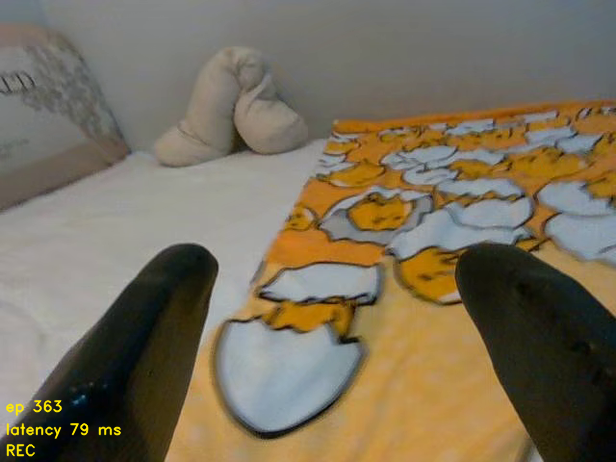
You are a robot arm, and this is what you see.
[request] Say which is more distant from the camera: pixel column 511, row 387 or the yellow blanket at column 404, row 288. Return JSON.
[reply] {"estimate": "yellow blanket at column 404, row 288"}
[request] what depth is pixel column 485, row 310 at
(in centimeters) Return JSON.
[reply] {"estimate_cm": 9.1}
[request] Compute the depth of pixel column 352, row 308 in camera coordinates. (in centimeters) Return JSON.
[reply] {"estimate_cm": 37.2}
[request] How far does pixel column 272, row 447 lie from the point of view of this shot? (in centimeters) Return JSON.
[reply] {"estimate_cm": 24.6}
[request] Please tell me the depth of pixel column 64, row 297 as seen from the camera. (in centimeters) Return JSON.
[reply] {"estimate_cm": 51.8}
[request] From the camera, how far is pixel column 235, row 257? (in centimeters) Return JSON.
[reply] {"estimate_cm": 55.1}
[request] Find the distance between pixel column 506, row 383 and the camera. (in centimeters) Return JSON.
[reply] {"estimate_cm": 8.6}
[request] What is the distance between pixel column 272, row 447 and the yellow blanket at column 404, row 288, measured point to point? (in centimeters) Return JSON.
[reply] {"estimate_cm": 20.5}
